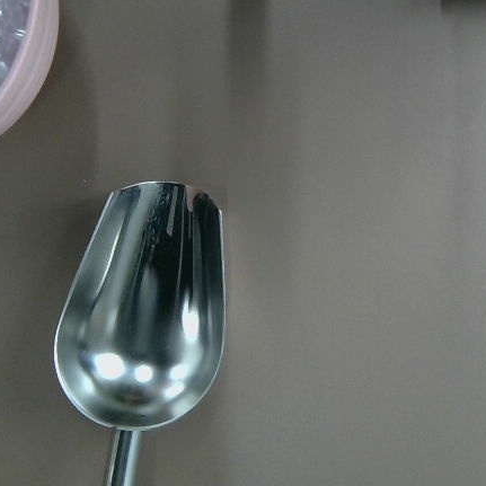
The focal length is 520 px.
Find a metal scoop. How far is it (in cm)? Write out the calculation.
Location: (139, 336)
Edge pixels: (139, 184), (139, 444)
Apparent size = 444 - 184 = 260 px
Physical size ≈ 15.7 cm
Distance = focal length · physical size / apparent size = 520 · 15.7 / 260 = 31.4 cm
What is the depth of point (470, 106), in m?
0.351
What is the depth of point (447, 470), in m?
0.358
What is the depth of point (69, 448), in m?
0.347
